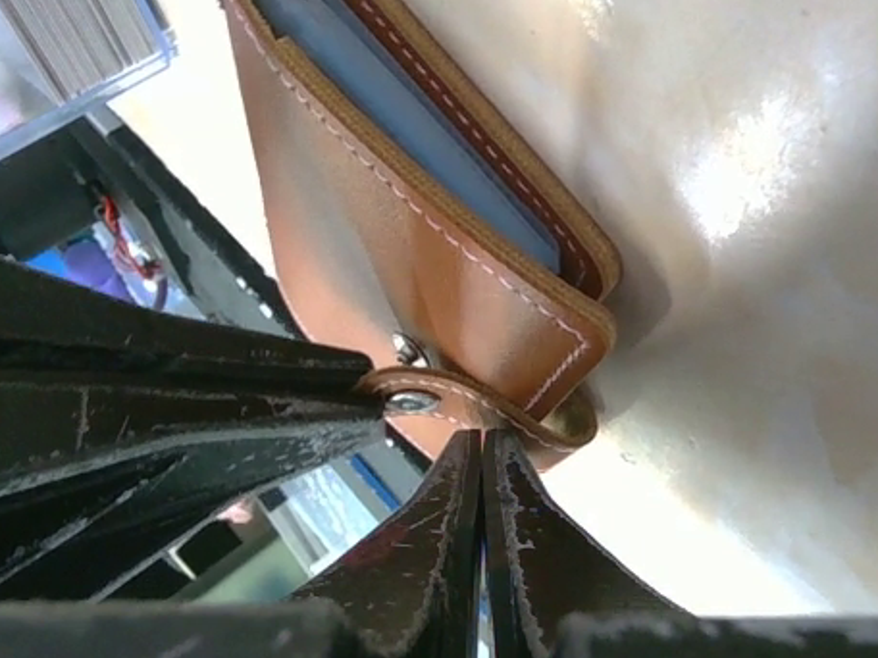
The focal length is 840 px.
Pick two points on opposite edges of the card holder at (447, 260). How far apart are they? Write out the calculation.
Real size ≈ 8.2 cm
Opposite edges: (229, 24), (591, 437)
Size in the image = √((591 − 229)² + (437 − 24)²) = 549 px
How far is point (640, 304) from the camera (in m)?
0.11
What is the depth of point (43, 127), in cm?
20.6
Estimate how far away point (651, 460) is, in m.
0.14
